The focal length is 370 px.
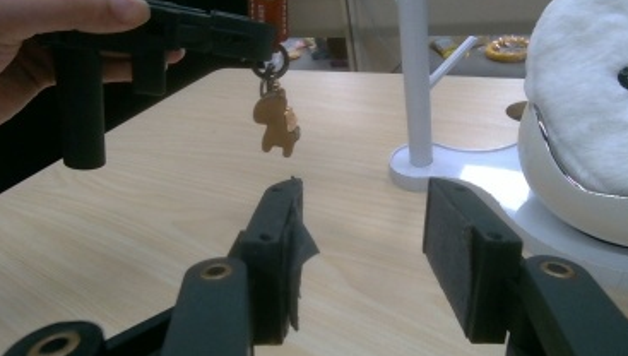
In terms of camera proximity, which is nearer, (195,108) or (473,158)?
(473,158)

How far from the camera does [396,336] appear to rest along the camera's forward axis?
0.216 metres

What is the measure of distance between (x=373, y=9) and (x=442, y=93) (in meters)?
1.145

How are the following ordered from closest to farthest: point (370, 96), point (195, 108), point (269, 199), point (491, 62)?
point (269, 199), point (370, 96), point (195, 108), point (491, 62)

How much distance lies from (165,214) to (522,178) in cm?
31.7

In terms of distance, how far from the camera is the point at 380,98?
1.537 feet

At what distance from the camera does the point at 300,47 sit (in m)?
2.419

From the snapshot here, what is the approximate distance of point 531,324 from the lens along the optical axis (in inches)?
2.55

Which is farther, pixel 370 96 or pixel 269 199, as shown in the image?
pixel 370 96

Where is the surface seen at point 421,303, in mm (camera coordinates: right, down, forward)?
(68, 79, 230)

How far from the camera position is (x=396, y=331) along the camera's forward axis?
0.717 feet

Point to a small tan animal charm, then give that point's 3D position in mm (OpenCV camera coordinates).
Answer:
[276, 124], at (-25, -37, 256)

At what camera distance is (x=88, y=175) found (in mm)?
462

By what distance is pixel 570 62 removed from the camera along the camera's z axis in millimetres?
197

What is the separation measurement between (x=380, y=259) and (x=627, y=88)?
0.174 m

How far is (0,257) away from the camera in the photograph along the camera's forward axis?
0.363 metres

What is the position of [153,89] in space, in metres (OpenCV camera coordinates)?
(-0.096, -0.053, 0.228)

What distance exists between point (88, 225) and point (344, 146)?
0.270m
